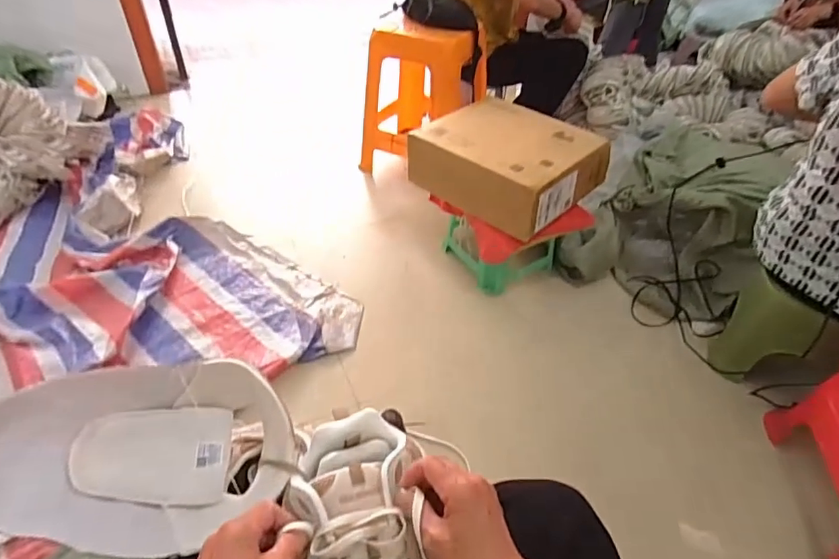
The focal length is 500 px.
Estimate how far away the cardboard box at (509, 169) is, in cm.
123.8
